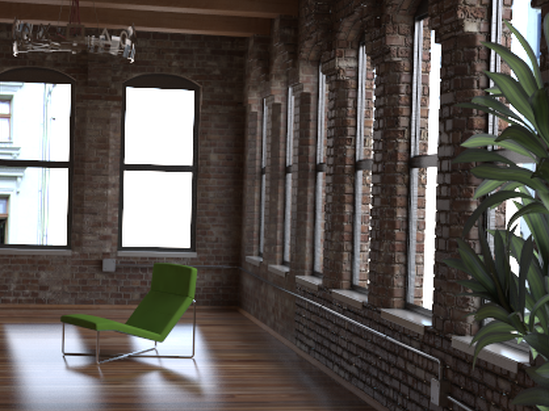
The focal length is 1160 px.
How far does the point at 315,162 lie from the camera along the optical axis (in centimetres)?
1086

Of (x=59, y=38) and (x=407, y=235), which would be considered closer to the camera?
(x=59, y=38)

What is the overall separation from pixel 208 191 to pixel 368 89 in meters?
5.27

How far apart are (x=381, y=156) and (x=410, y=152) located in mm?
228

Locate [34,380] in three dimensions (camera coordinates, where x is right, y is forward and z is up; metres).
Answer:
(-1.79, 8.76, -1.31)

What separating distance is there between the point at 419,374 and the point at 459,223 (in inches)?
42.1

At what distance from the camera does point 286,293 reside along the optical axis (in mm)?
11303

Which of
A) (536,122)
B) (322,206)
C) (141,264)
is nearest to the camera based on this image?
(536,122)

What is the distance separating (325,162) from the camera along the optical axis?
35.0 ft

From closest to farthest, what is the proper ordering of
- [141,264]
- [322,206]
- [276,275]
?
[322,206], [276,275], [141,264]

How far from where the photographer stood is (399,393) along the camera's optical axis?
752 cm

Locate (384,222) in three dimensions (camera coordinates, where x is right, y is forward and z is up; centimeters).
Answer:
(76, 804, -12)

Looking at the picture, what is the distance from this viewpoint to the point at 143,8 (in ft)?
35.6

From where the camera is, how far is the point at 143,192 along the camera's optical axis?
46.6ft

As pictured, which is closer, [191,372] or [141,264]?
[191,372]

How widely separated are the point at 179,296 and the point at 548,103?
6.98 metres

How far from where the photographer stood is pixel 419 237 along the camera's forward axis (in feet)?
25.4

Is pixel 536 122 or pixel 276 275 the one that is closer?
pixel 536 122

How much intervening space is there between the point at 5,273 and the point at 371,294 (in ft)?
22.1

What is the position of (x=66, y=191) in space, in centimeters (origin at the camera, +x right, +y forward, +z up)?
(-249, 1404, 17)

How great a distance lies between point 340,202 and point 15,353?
3.13m

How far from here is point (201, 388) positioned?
8.61 meters

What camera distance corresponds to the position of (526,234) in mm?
5961
